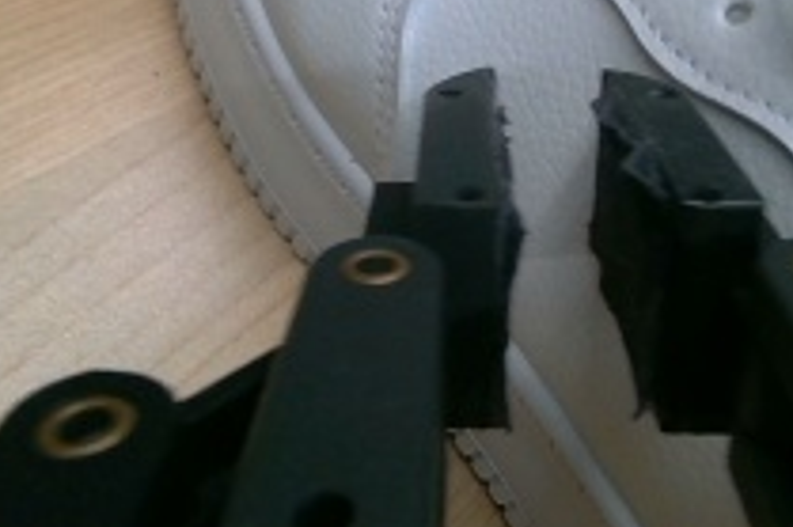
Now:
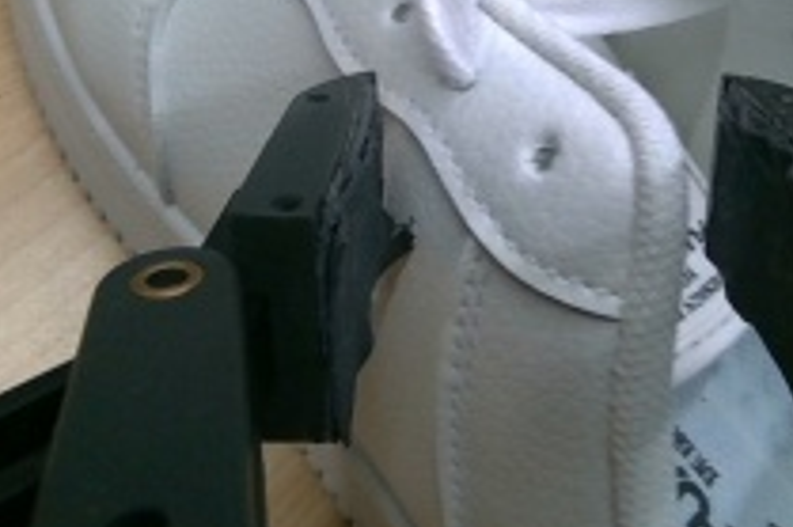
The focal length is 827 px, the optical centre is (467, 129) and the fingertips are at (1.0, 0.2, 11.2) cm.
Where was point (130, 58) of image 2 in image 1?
[373, 41]
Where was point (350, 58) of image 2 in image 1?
[674, 57]
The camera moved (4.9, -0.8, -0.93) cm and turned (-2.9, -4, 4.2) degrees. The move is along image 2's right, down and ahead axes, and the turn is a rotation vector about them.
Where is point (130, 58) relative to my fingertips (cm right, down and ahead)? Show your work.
Match in image 1: (373, 41)
Lens distortion: small
Corrected for the turn = (373, 41) rotated by (2.9, 4, -4.2) degrees = (423, 4)
Parallax in x = 423 - 130 = 293 px
Pixels from centre = 423 - 467 = -44 px
Depth = (focal length * move right - pixels from centre * move ahead) / parallax = (827 * 4.9 - (-44) * (-0.93)) / 293 = (4052.3 - 40.92) / 293 = 4011.38 / 293 = 13.7 cm
Right of the camera = (x - centre x) * depth / focal length = (130 - 467) * 13.7 / 827 = -5.6 cm
Down from the camera = (y - centre y) * depth / focal length = (58 - 129) * 13.7 / 827 = -1.2 cm
Offset = (right, down, depth) - fingertips = (-5.6, -1.2, 13.7) - (1.0, 0.2, 11.2) = (-6.6, -1.4, 2.5) cm
Between the fingers? no
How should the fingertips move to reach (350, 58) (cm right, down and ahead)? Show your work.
Match in image 1: (674, 57)
Lens distortion: small
Corrected for the turn = (674, 57) rotated by (2.9, 4, -4.2) degrees = (730, -5)
Parallax in x = 730 - 350 = 380 px
Pixels from centre = 730 - 467 = 263 px
Depth = (focal length * move right - pixels from centre * move ahead) / parallax = (827 * 4.9 - 263 * (-0.93)) / 380 = (4052.3 - (-244.59)) / 380 = 4296.89 / 380 = 11.3 cm
Right of the camera = (x - centre x) * depth / focal length = (350 - 467) * 11.3 / 827 = -1.6 cm
Down from the camera = (y - centre y) * depth / focal length = (58 - 129) * 11.3 / 827 = -1.0 cm
Offset = (right, down, depth) - fingertips = (-1.6, -1.0, 11.3) - (1.0, 0.2, 11.2) = (-2.6, -1.2, 0.1) cm
Between the fingers? maybe
